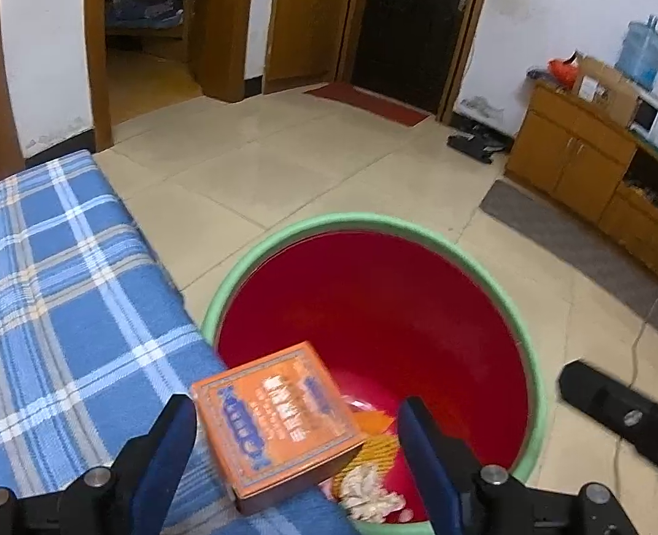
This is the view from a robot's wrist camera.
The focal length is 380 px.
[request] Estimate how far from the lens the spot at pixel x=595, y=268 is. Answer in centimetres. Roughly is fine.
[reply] Depth: 140cm.
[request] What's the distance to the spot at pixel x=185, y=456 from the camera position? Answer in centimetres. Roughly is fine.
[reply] Looks like 10cm.
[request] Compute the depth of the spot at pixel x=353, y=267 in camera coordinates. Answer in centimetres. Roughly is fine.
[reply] Depth: 33cm.
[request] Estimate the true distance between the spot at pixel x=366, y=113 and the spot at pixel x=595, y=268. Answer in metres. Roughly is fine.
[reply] ~1.57m
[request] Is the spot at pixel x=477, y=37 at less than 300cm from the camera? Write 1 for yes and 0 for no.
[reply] 1
